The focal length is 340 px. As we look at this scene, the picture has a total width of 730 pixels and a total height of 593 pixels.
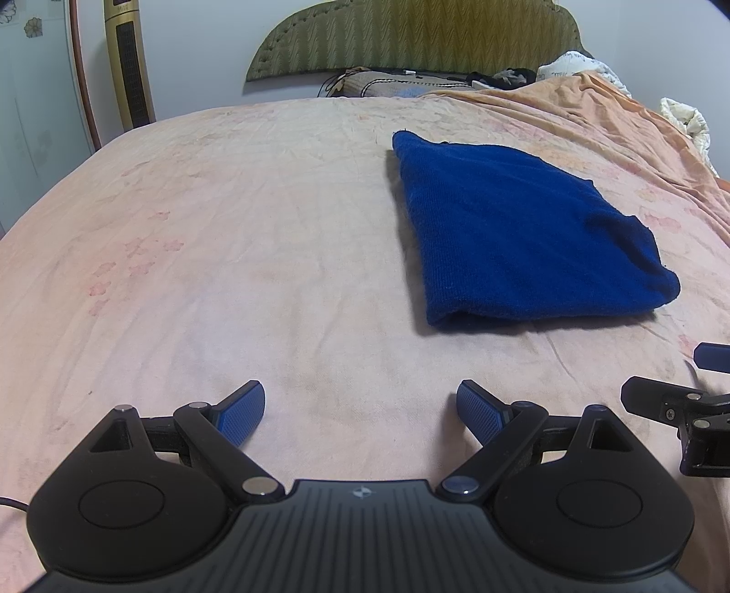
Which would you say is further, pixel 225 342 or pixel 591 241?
pixel 591 241

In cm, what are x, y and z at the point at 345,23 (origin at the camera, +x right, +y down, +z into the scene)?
(-6.4, -114.0, 104.5)

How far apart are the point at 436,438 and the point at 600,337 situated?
0.13 metres

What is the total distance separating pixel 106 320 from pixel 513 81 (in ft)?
4.35

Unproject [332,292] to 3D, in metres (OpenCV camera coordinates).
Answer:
(-0.017, -0.007, 0.209)

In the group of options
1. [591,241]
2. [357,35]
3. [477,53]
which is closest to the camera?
[591,241]

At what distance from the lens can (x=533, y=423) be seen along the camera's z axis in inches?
3.13

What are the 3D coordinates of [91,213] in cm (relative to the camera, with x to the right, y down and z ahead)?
(-31.8, -10.7, 30.0)

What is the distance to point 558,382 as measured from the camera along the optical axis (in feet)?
0.53

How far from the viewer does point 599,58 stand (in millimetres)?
1320

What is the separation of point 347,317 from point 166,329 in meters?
0.11

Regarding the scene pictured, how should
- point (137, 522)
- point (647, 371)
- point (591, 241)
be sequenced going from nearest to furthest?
point (137, 522) < point (647, 371) < point (591, 241)

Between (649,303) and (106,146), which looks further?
(106,146)

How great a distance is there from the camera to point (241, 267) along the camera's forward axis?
22.5 centimetres

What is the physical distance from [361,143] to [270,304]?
11.55 inches

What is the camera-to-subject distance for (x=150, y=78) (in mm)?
978

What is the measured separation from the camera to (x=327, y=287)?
21.2cm

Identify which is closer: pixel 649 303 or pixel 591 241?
pixel 649 303

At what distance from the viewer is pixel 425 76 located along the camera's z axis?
1250 millimetres

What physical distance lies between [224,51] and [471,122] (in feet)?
3.72

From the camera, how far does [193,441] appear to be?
0.07m

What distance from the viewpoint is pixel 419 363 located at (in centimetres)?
17.3

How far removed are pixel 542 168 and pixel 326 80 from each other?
4.193ft
